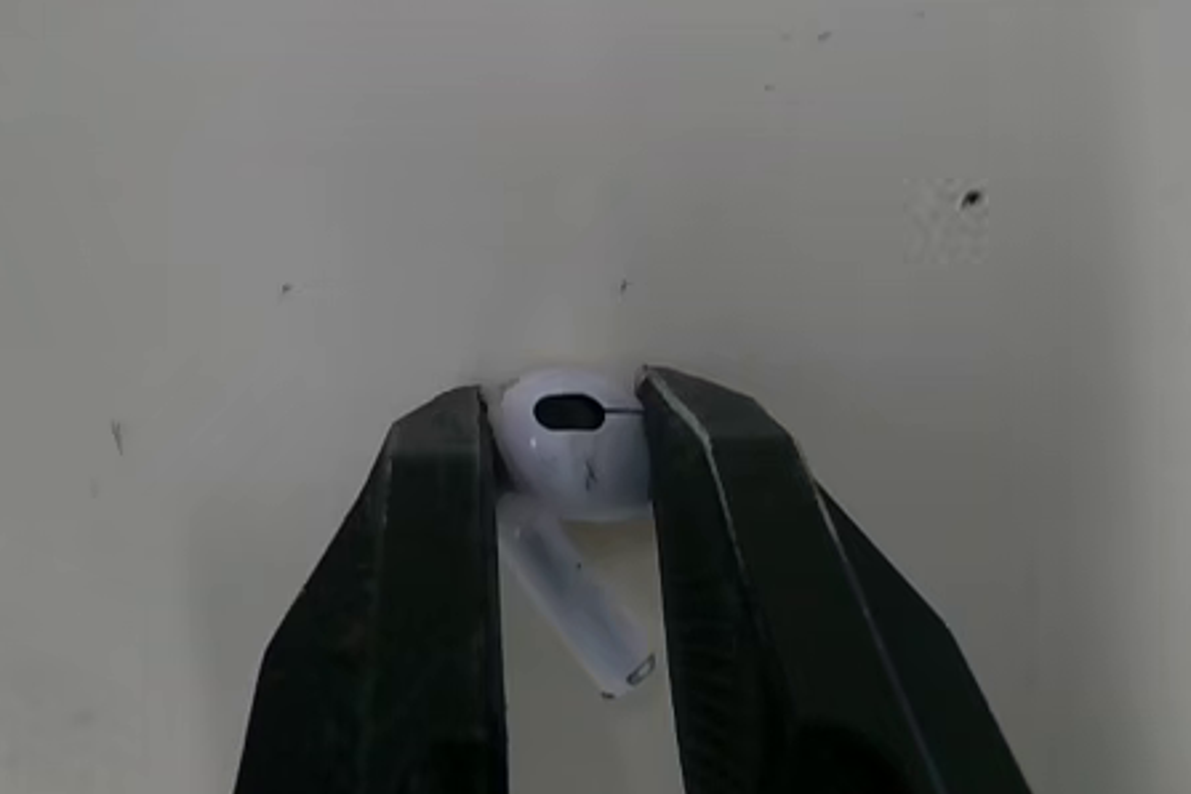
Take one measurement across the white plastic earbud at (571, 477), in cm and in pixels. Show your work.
Actual size ≈ 2.9 cm
Edge pixels: (564, 372), (584, 667)
Size in the image = √((584 − 564)² + (667 − 372)²) = 296 px
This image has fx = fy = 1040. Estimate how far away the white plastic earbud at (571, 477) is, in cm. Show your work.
Distance from the camera = focal length × actual size ÷ size in the image = 1040 × 2.9 ÷ 296 = 10.2 cm
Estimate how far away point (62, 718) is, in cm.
11.1
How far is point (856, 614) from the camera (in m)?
0.065
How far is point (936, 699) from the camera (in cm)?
6.2
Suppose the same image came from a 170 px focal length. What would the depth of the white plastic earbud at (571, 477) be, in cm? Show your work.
Distance from the camera = focal length × actual size ÷ size in the image = 170 × 2.9 ÷ 296 = 1.7 cm
